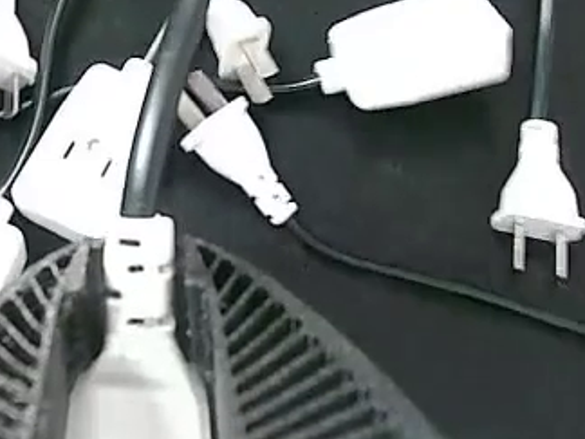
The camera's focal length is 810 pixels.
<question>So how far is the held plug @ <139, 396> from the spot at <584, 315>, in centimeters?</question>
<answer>17.3 centimeters</answer>
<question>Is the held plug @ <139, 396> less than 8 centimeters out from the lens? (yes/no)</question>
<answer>no</answer>
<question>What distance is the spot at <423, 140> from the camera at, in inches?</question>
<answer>10.6 inches</answer>
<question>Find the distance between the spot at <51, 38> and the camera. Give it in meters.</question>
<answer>0.258 meters</answer>
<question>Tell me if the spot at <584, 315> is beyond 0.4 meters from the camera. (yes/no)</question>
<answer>no</answer>
